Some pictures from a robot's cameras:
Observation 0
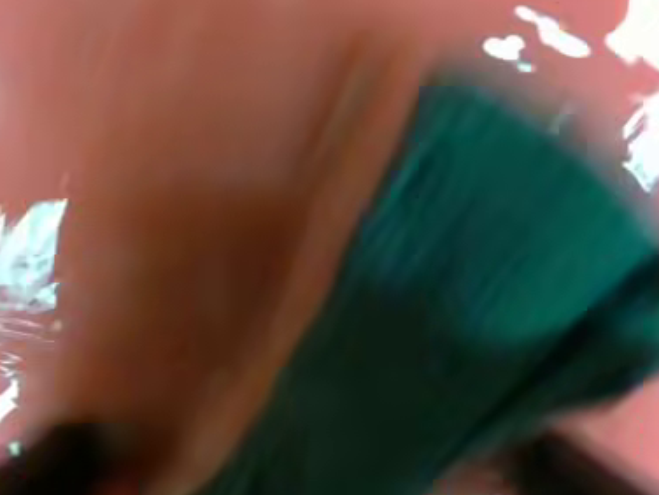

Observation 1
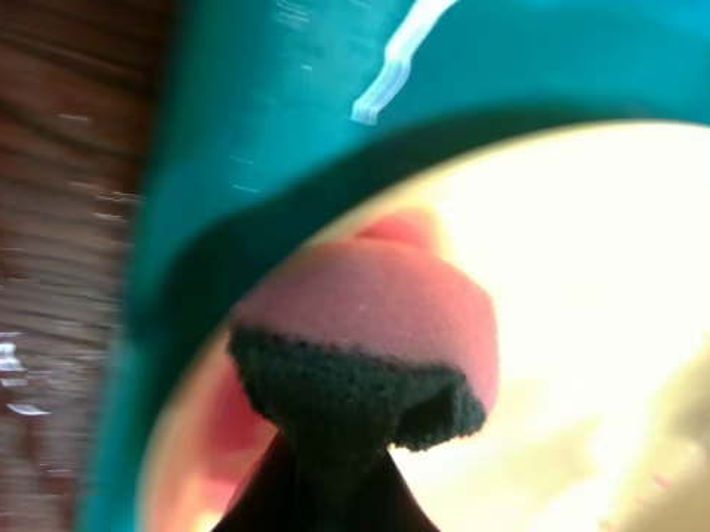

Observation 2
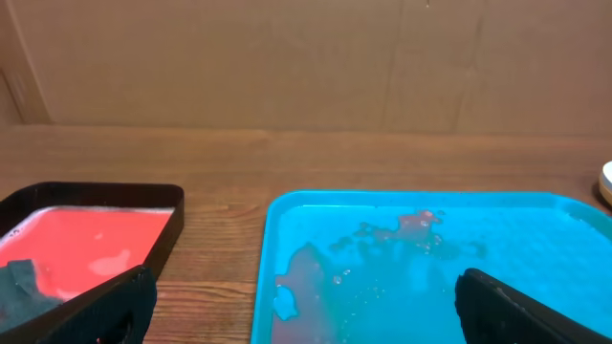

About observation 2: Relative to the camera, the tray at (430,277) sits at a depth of 0.301 meters.
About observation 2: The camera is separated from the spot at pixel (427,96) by 0.587 meters.
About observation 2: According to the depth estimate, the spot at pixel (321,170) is 0.478 meters from the camera.
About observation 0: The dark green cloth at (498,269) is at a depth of 0.081 meters.
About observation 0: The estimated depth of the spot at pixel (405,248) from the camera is 0.080 meters.
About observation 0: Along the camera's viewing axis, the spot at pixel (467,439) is 0.088 meters out.
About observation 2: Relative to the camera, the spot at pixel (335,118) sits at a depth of 0.606 meters.
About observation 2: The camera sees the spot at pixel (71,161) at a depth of 0.484 meters.
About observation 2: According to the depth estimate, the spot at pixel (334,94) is 0.583 meters from the camera.
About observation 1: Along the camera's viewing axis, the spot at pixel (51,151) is 0.085 meters out.
